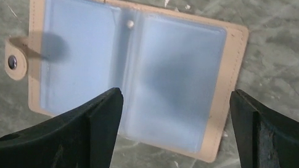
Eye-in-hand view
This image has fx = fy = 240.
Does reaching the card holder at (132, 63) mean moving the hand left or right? Pretty sure it's left.
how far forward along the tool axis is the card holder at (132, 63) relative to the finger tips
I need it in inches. About 1.3in.
